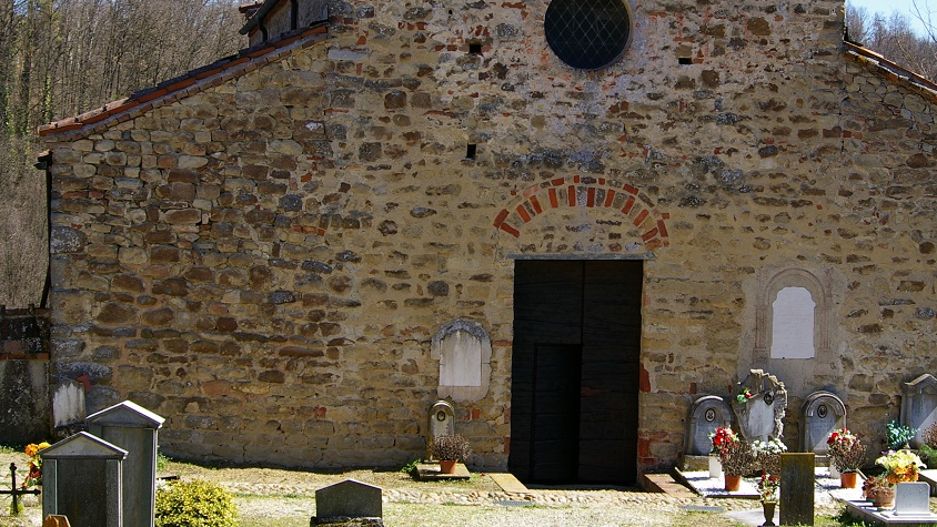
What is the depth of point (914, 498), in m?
25.65
